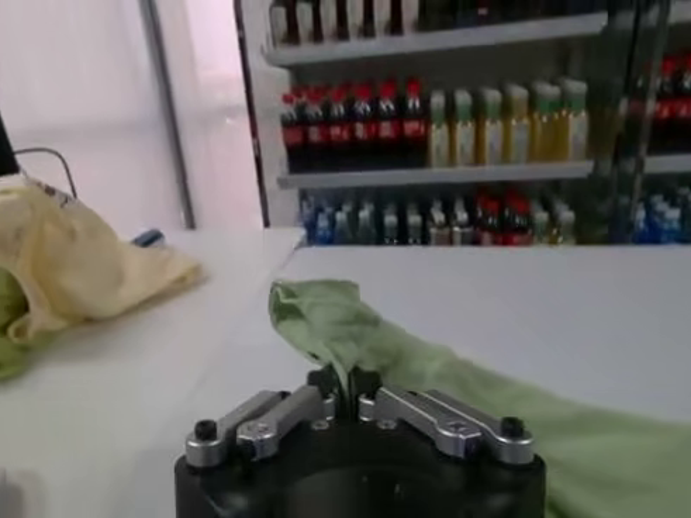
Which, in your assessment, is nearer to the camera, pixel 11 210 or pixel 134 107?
pixel 11 210

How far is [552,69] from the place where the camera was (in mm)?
1451

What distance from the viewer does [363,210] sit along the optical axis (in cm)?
143.8

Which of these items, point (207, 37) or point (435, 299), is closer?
point (435, 299)

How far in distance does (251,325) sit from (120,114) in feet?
6.12

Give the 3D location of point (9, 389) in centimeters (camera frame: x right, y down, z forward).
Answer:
(-29.6, 11.4, 38.6)

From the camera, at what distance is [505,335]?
42.2 cm

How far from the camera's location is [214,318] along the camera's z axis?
1.574 ft

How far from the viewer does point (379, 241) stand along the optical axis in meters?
1.46

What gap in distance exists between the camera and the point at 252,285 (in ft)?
1.80

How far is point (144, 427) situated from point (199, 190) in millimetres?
1921

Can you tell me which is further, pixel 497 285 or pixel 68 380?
pixel 497 285

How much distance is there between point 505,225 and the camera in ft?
4.53

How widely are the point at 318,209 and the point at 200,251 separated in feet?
3.10

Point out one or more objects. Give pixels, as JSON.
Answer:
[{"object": "cloth", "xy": [351, 330]}]

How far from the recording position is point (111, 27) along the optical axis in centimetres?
181.9

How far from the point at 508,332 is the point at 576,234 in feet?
3.56

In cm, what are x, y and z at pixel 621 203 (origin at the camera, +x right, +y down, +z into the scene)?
(71.1, -14.3, 122.9)
